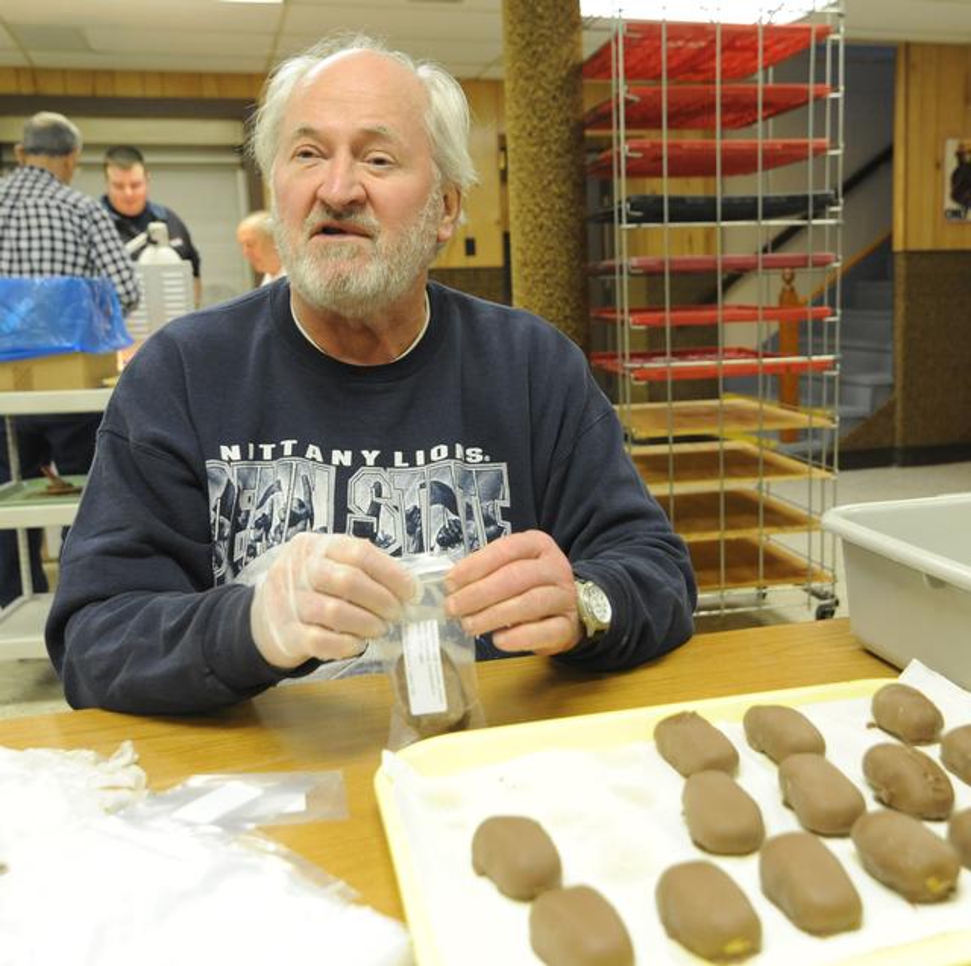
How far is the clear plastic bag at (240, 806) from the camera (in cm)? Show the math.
Edge pixels: (132, 809), (347, 802)
True span ≈ 15.5 cm
Span in pixels = sqrt((347 - 132)^2 + (809 - 802)^2) = 215 px
Focal length ≈ 1000 px
Distance from the camera = focal length * true span / span in pixels = 1000 * 15.5 / 215 = 72.1 cm
